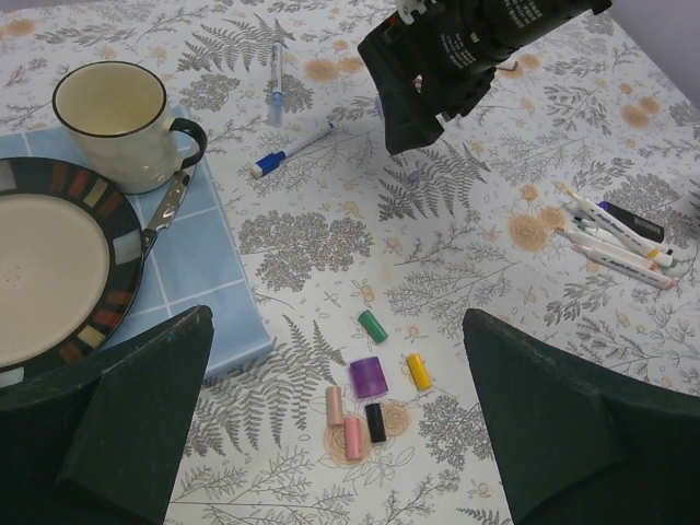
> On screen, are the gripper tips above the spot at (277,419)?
yes
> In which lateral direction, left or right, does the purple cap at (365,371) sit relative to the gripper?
right
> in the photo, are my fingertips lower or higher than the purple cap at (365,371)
higher
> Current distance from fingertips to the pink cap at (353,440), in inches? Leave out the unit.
8.8
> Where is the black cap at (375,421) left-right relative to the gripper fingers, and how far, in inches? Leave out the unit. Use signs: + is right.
1.1
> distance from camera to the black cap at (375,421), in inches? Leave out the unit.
13.8
